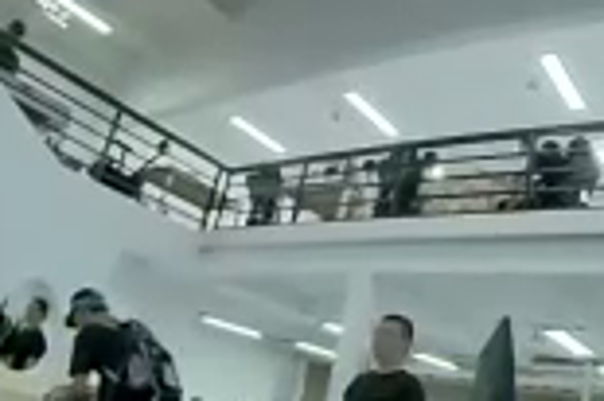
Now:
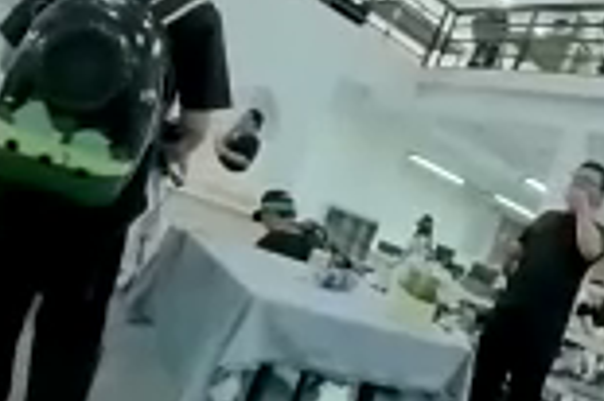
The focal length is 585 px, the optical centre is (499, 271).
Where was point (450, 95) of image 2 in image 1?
[232, 255]
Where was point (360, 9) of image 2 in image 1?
[131, 181]
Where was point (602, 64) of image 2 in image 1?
[375, 206]
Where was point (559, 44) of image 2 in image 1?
[332, 192]
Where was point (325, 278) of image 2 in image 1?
out of view
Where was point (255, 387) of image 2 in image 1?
out of view
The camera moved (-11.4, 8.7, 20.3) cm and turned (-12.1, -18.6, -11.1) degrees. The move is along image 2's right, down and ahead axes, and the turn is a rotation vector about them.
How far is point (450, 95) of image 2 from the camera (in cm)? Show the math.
Same point in image 1: (232, 255)
Lens distortion: too large to triangulate
Estimated depth ≈ 690.3 cm
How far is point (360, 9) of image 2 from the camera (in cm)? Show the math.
Same point in image 1: (131, 181)
Lens distortion: too large to triangulate
Estimated depth ≈ 686.1 cm
